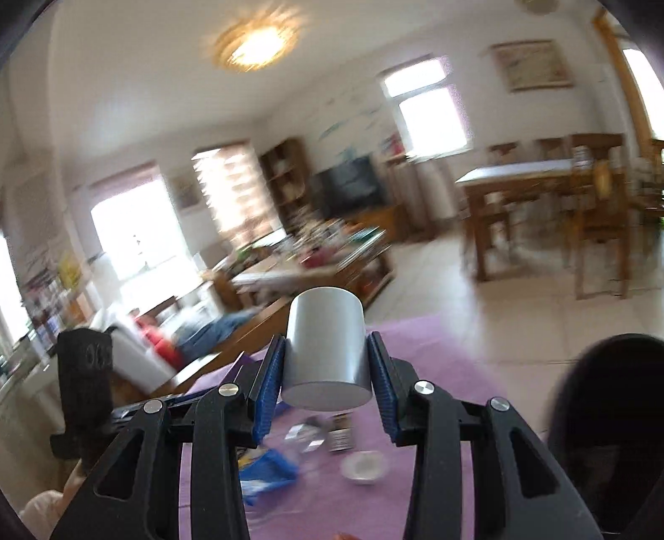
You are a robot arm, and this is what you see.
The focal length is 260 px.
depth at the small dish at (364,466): 0.2 metres
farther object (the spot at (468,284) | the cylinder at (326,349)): the spot at (468,284)
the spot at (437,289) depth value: 2.1 metres
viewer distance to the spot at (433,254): 2.8 metres
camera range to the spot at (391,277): 2.6 metres
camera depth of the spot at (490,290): 1.7 metres
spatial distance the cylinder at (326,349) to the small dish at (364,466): 0.2 metres
